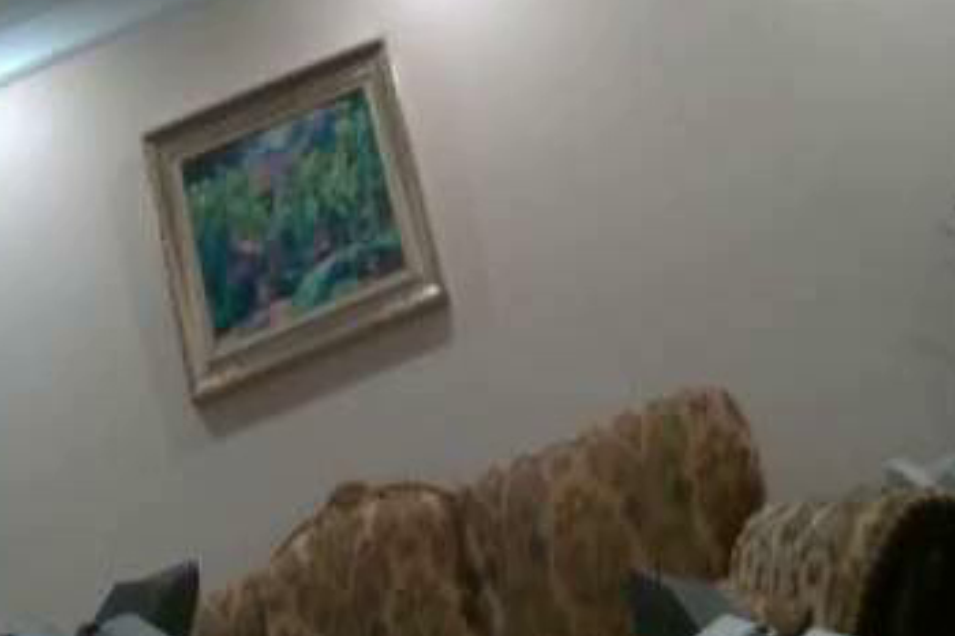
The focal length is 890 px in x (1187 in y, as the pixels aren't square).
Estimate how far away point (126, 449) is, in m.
2.696
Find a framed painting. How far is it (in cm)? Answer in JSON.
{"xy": [298, 249], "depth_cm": 277.4}
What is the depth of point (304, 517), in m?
2.633
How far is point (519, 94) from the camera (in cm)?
281.6
